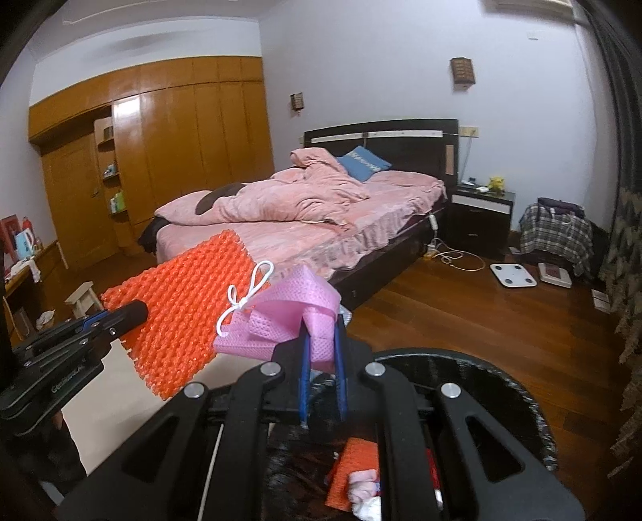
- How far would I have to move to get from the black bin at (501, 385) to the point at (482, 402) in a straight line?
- 4.1 centimeters.
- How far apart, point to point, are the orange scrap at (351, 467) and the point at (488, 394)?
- 22.9 centimeters.
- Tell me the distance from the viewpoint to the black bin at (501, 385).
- 23.8 centimeters.
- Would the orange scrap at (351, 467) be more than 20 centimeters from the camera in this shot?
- Yes.
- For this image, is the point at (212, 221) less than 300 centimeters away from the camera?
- Yes.
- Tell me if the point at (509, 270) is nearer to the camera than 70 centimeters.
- No.
